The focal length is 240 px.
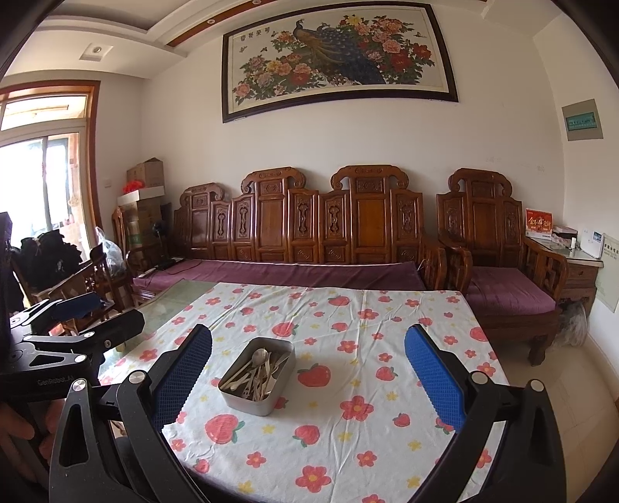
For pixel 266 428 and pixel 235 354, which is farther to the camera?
pixel 235 354

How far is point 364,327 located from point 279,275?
84.4 centimetres

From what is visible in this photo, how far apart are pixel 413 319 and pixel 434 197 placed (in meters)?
1.07

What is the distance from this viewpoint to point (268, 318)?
0.79 metres

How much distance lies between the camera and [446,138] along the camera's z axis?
1.26 metres

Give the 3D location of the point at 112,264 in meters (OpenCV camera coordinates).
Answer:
(-1.660, 0.024, 1.512)

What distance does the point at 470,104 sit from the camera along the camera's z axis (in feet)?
3.62

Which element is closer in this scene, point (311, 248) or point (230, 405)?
point (230, 405)

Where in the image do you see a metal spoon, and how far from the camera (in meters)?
(260, 356), 0.556 meters

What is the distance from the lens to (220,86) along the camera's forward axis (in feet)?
5.15

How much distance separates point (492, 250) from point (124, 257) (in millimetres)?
2887

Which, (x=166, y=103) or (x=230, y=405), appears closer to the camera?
(x=230, y=405)

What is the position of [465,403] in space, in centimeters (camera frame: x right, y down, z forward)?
(5.6, 5.1, 6.0)

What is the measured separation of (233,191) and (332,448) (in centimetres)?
187.4

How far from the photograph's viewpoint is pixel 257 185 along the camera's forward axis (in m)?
1.71

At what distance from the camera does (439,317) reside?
0.69 m

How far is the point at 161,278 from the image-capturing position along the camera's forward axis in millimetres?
1511

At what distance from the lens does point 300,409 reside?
429 millimetres
